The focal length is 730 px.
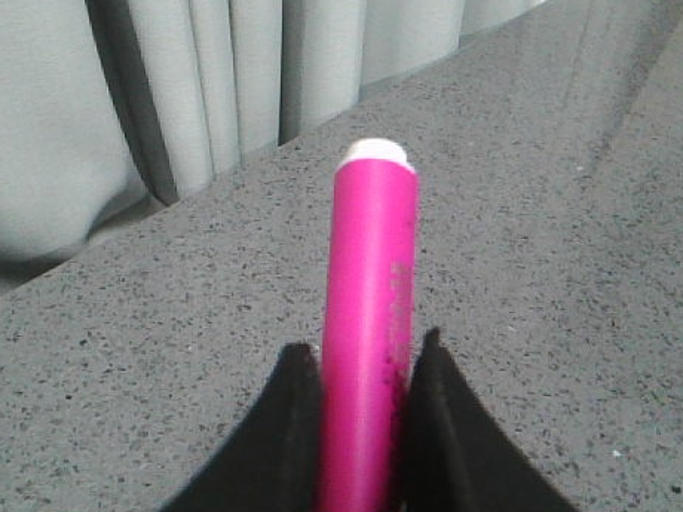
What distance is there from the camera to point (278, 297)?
1.055ft

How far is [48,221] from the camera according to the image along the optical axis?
0.355 meters

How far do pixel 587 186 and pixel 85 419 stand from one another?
0.895 feet

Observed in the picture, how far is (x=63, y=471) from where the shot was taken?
25.6 centimetres

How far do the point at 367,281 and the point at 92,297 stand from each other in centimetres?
23.5

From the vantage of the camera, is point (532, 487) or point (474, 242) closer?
point (532, 487)

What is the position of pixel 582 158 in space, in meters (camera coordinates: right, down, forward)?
(0.139, -0.056, 0.413)

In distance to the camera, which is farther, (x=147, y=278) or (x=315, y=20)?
(x=315, y=20)

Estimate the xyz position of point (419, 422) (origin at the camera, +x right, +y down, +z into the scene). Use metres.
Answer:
(0.010, 0.021, 0.096)

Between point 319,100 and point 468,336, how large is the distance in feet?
0.676

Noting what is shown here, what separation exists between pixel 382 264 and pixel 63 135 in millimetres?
272

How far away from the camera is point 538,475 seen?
7.7 cm

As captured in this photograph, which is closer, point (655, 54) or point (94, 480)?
point (94, 480)

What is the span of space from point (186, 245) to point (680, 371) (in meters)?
0.221

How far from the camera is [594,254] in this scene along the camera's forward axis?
13.77 inches

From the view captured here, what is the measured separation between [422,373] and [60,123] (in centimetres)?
28.3

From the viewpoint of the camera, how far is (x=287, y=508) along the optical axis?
0.243ft

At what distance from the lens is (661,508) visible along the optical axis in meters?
0.255

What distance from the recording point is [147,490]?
0.252 meters

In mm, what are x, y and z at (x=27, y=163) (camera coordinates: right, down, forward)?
(-141, -42, 333)

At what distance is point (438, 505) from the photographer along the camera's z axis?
8.1cm

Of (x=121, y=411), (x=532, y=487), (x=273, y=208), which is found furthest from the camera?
(x=273, y=208)

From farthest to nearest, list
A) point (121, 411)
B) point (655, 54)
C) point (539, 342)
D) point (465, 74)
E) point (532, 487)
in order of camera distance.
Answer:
point (655, 54), point (465, 74), point (539, 342), point (121, 411), point (532, 487)
